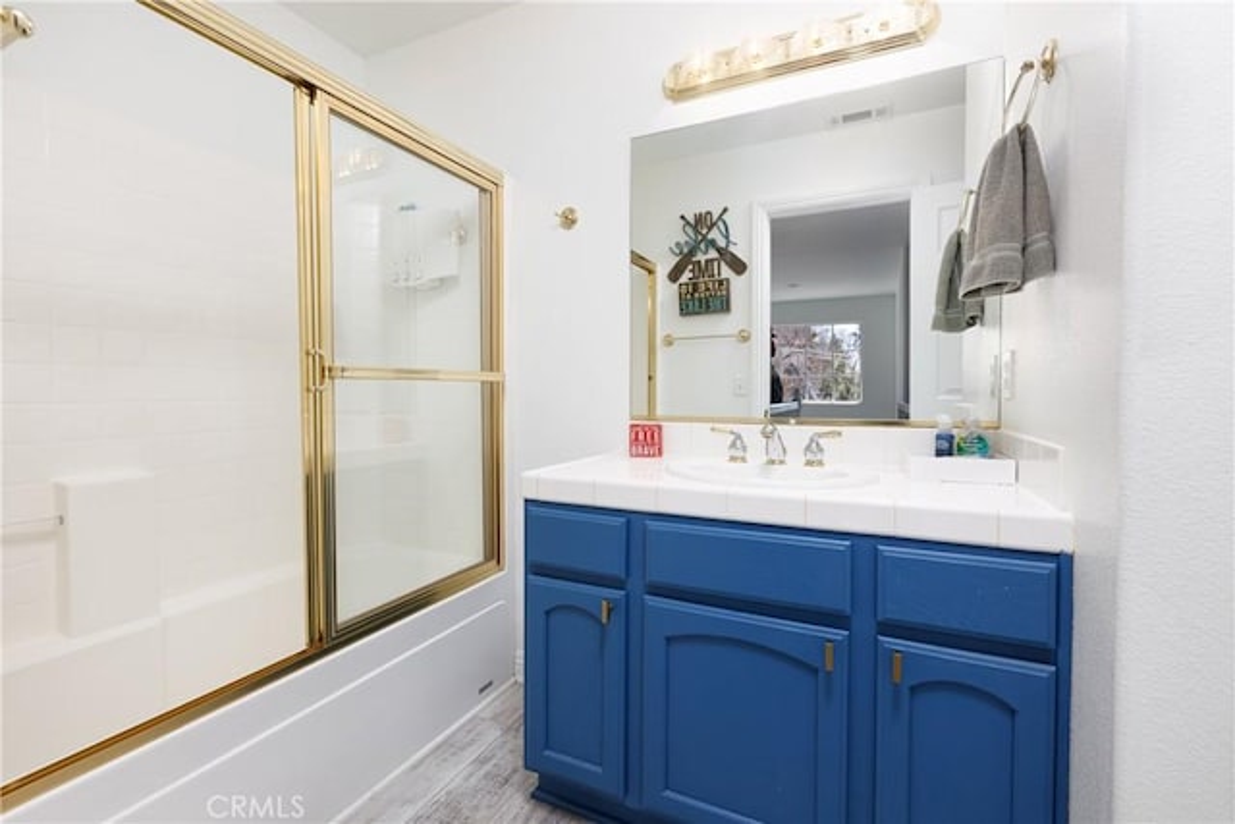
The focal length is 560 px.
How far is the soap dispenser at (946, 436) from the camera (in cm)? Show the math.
Edges: (945, 415), (944, 457)
Actual size: about 11.4 cm
Size in the image = sqrt((945 - 944)^2 + (457 - 415)^2) = 42 px
Depth = focal length * actual size / size in the image = 560 * 11.4 / 42 = 152.0 cm
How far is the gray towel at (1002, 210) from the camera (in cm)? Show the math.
Edges: (1017, 123), (1016, 292)
Actual size: about 32.9 cm
Size in the image = sqrt((1017 - 1016)^2 + (292 - 123)^2) = 169 px
Depth = focal length * actual size / size in the image = 560 * 32.9 / 169 = 109.0 cm
